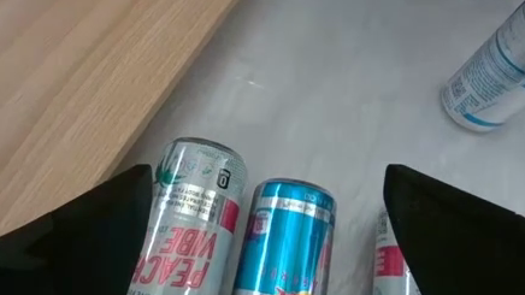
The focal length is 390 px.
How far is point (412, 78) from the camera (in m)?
0.330
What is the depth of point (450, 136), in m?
0.305
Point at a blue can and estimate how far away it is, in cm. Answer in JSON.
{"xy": [281, 254], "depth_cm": 20.9}
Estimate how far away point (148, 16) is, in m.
0.285
